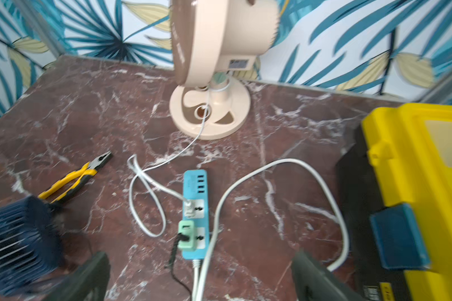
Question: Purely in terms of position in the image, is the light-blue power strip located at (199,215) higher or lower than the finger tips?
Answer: higher

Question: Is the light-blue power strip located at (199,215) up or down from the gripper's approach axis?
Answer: down

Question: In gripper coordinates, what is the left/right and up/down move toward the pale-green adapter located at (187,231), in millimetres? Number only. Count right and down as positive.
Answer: (-22, 157)

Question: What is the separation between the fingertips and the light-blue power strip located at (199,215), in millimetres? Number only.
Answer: 275

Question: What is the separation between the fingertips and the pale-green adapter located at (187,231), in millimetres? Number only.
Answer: 224

